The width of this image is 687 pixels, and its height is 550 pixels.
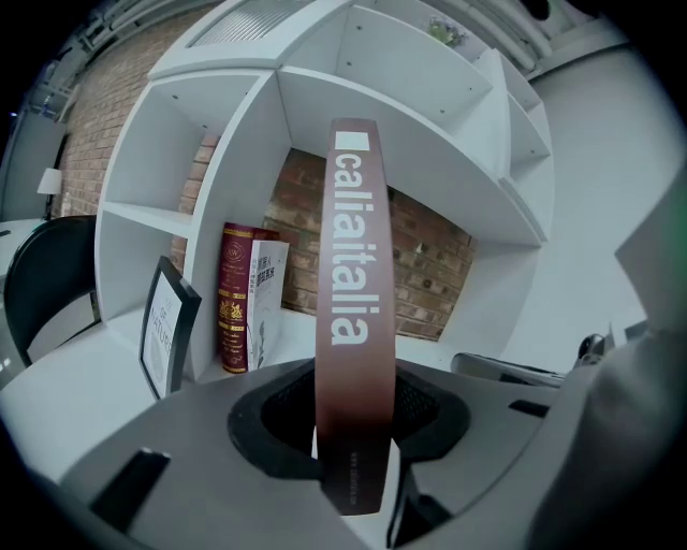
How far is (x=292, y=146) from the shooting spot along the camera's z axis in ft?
1.147

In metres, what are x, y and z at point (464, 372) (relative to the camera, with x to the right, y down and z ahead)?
(0.113, 0.091, 0.120)

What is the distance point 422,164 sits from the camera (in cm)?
27.0

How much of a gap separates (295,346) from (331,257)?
400 millimetres

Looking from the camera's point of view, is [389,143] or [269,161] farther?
[269,161]

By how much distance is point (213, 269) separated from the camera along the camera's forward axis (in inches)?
8.34

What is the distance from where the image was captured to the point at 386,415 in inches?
2.46

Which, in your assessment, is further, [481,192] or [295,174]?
[295,174]

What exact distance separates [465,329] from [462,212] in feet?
1.284

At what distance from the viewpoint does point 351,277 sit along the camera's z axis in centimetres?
6.7

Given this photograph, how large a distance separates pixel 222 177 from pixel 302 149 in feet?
0.954

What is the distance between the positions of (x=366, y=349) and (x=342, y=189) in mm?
78

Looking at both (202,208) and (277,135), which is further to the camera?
(277,135)

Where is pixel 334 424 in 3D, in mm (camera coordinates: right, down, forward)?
(-5, 71, 61)

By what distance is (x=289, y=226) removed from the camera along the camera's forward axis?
0.462 metres

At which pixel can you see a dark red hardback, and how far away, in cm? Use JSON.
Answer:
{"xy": [235, 297], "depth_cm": 23.0}

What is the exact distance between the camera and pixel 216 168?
14.3cm

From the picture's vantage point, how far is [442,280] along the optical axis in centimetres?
59.4

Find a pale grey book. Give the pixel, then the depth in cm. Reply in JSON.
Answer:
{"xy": [265, 301], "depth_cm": 30.0}
